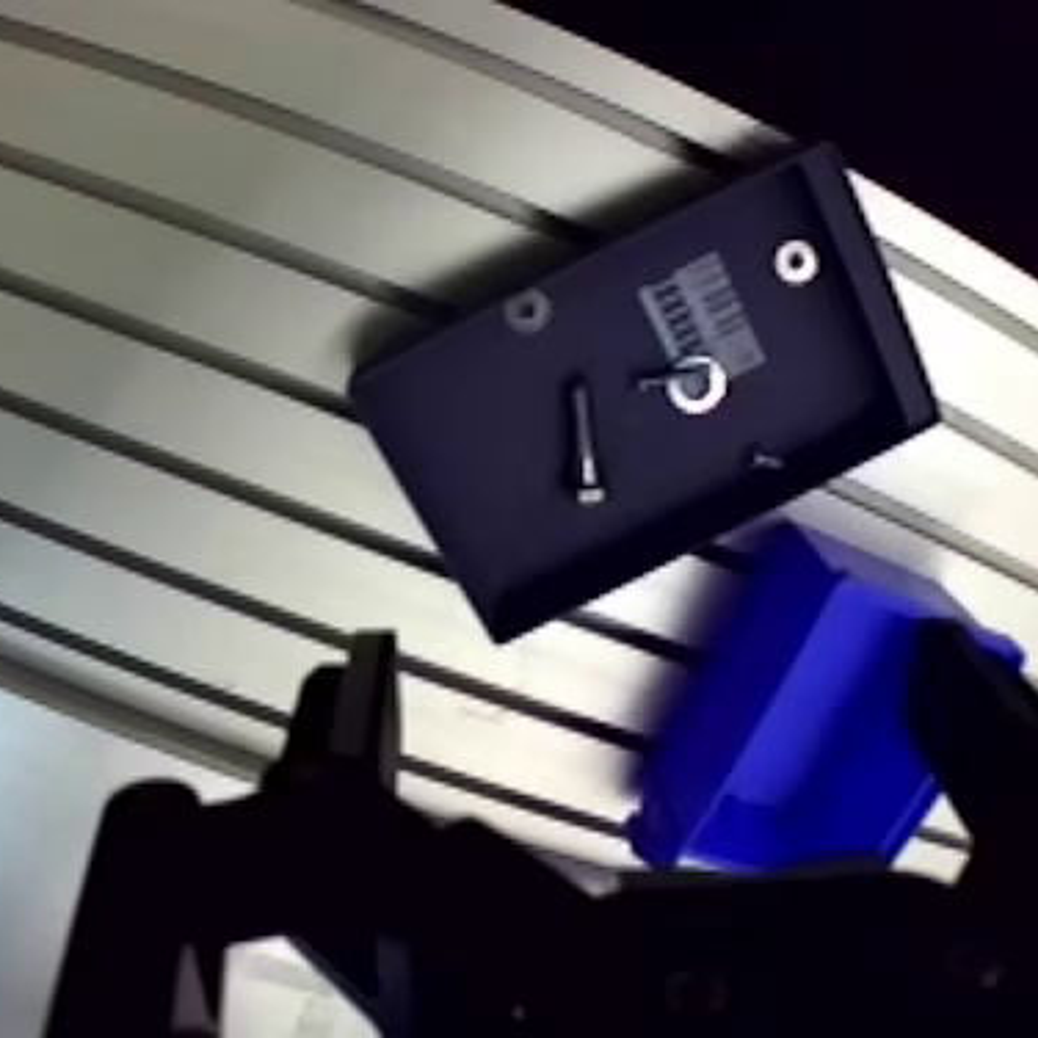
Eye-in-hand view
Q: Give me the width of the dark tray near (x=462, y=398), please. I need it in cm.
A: About 12.4 cm, judging by the image.
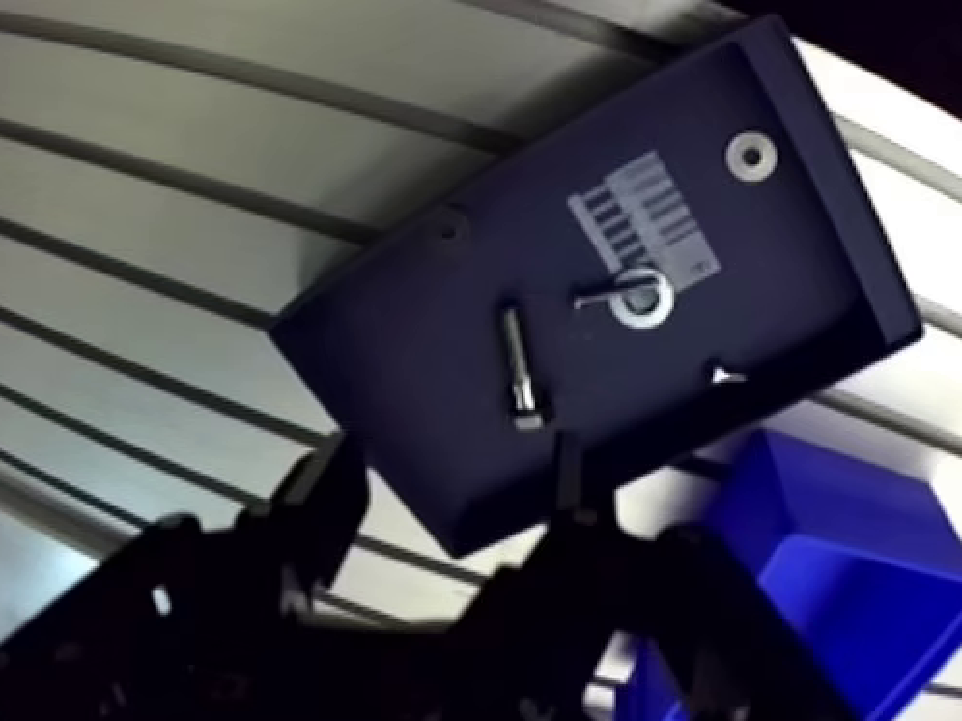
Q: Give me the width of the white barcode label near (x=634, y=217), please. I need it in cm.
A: About 3.6 cm, judging by the image.
